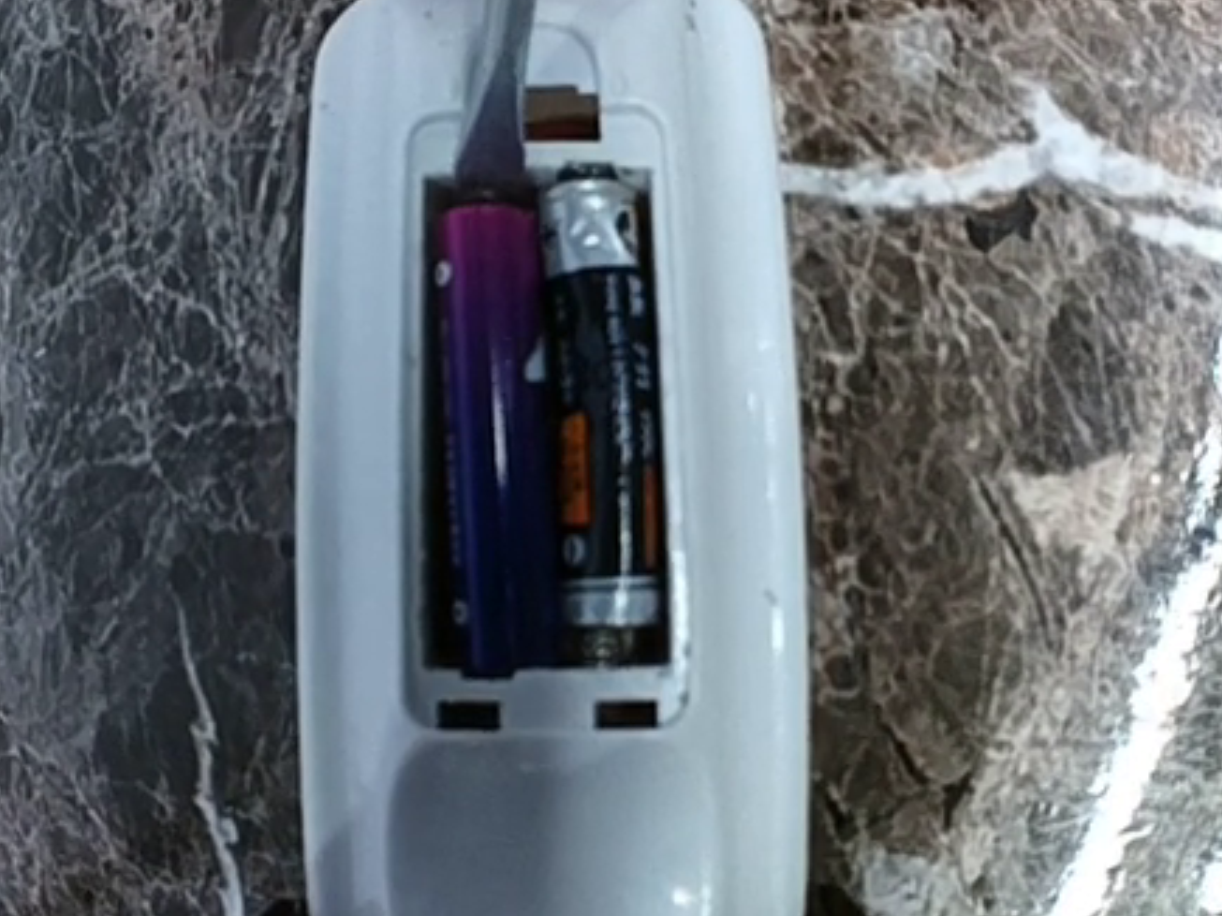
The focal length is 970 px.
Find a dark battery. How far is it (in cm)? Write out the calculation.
Position in the image: (596, 285)
Endpoints: (592, 165), (621, 662)
Apparent span = √((621 − 592)² + (662 − 165)²) = 498 px
Actual span ≈ 4.5 cm
Depth = focal length × actual span / apparent span = 970 × 4.5 / 498 = 8.8 cm
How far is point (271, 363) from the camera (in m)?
0.131
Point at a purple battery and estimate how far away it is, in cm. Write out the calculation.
Position in the image: (490, 259)
Endpoints: (485, 203), (511, 671)
Apparent span = √((511 − 485)² + (671 − 203)²) = 469 px
Actual span ≈ 4.2 cm
Depth = focal length × actual span / apparent span = 970 × 4.2 / 469 = 8.7 cm
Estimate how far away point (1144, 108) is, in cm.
9.1
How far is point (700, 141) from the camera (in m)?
0.088
